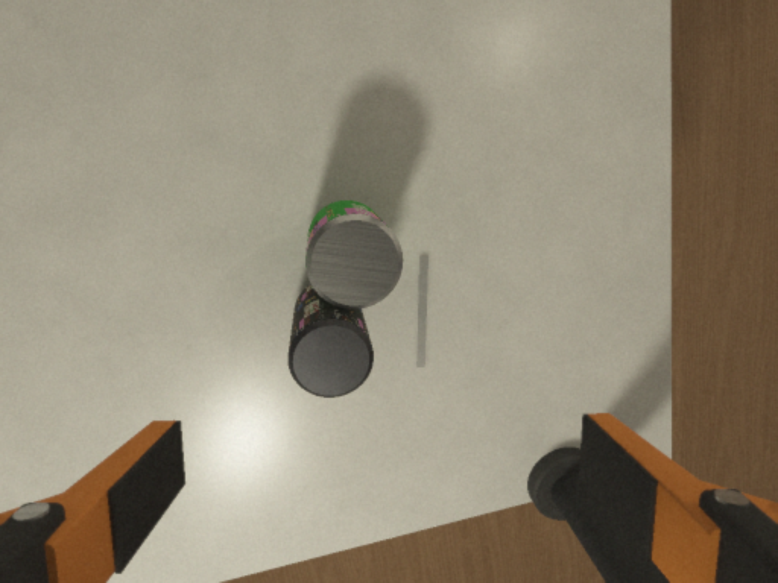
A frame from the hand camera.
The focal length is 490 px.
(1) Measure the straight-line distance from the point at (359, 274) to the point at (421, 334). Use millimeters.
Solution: 159
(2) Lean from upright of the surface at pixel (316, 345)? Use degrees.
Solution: 90
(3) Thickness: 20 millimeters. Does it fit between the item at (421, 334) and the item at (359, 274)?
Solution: Yes
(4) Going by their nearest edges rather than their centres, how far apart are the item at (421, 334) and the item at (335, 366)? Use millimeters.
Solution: 59
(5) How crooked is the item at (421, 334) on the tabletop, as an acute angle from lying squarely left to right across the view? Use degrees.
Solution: 90
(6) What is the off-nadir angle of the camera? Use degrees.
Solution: 18
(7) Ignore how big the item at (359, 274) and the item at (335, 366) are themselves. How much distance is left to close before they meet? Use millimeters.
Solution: 5
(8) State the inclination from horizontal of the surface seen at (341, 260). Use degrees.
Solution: 0
